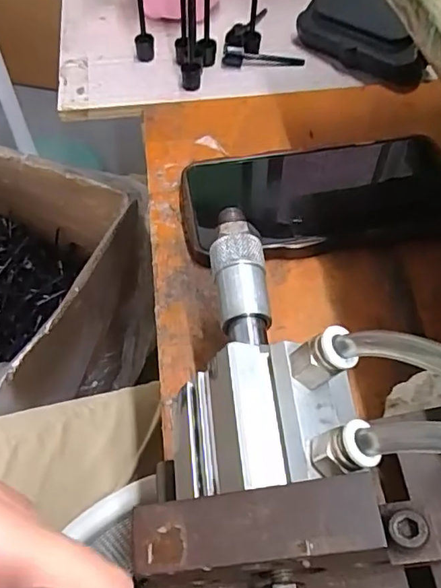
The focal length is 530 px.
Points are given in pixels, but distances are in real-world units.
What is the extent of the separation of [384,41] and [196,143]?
154 mm

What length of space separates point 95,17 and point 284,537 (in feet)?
1.534

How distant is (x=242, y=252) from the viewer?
23.2 centimetres

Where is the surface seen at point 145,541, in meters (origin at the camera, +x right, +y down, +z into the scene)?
(-0.022, 0.073, 0.148)

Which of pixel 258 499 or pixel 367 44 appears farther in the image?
pixel 367 44

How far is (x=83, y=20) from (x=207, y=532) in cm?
45.8

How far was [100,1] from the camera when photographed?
0.492 m

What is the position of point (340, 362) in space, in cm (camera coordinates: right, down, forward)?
(3.7, 2.3, 16.8)

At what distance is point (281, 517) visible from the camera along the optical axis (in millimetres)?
141

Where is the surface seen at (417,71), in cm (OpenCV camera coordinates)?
(13.8, -15.5, 40.1)

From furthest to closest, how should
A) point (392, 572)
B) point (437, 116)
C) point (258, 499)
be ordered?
point (437, 116) → point (392, 572) → point (258, 499)

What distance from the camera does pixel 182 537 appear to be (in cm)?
14.6

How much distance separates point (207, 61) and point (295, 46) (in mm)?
75

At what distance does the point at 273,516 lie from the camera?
142mm

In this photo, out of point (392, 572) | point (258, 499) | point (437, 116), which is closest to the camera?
point (258, 499)

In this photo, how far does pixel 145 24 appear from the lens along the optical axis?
1.530ft

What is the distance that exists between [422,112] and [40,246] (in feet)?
2.392

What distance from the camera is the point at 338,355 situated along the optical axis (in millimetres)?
167

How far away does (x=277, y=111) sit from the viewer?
0.403 m

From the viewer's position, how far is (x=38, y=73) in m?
1.516

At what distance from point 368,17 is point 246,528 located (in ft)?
1.261

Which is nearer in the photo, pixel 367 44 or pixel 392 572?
pixel 392 572
